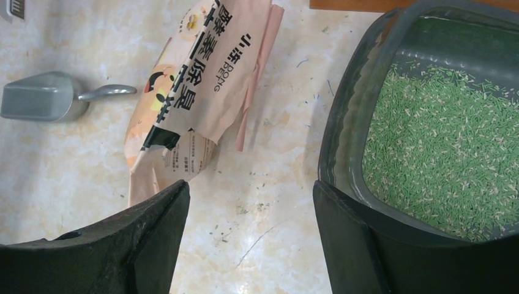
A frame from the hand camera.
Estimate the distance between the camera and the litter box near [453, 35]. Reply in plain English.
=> The camera depth at the litter box near [453, 35] is 30.6 centimeters.
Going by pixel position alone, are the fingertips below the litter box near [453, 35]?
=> Yes.
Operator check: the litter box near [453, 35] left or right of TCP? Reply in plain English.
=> To reach the litter box near [453, 35], the hand has to go right.
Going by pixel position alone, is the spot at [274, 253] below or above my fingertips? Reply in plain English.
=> The spot at [274, 253] appears below the fingertips in the image.
